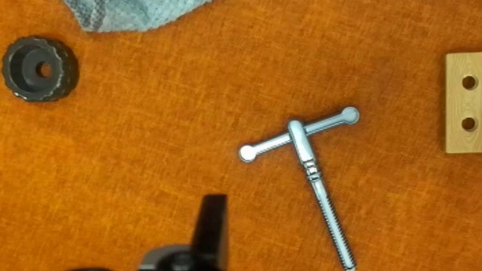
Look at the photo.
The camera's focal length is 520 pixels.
**Would it be a mistake to describe the wooden block at pixel <469, 103> as being to the right of the dark round knob in this photo?**
no

**Would lifting the wooden block at pixel <469, 103> straight up in the picture leave it on the right side of the image?**
yes

